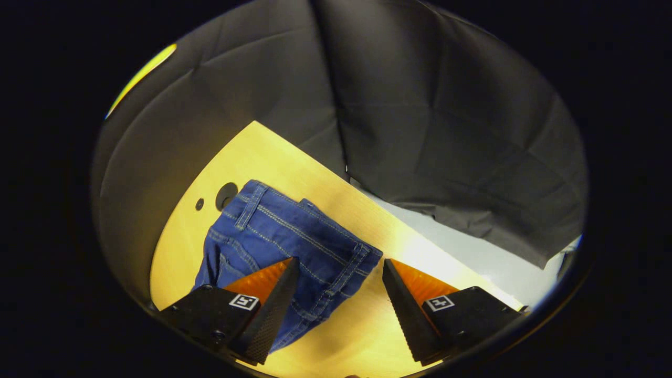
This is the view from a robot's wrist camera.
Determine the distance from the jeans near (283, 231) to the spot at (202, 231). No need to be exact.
18 centimetres
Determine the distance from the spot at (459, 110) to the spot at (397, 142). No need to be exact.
21 centimetres
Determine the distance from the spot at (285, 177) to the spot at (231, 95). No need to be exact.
22 centimetres
